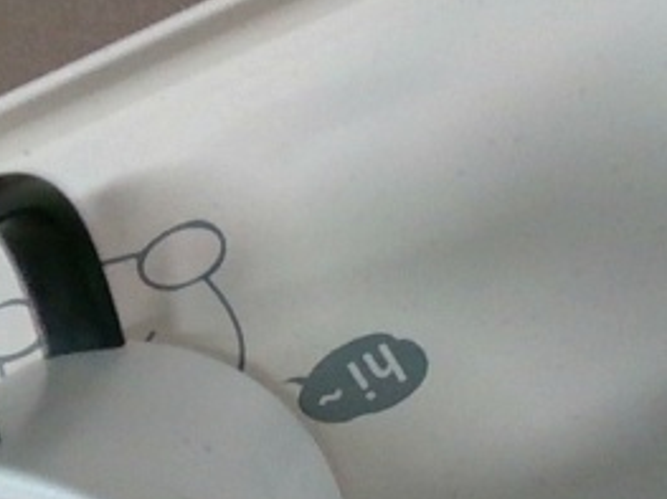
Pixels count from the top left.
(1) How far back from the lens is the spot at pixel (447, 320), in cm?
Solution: Close to 19.9 cm.
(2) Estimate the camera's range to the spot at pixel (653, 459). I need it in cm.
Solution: Roughly 19.9 cm from the viewpoint.
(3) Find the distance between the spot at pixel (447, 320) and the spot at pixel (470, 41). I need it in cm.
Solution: approx 5.5 cm
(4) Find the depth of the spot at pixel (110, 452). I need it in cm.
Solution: Maybe 13.5 cm.
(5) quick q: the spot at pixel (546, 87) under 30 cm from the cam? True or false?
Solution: True.
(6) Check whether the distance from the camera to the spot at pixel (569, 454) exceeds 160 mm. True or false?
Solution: True.
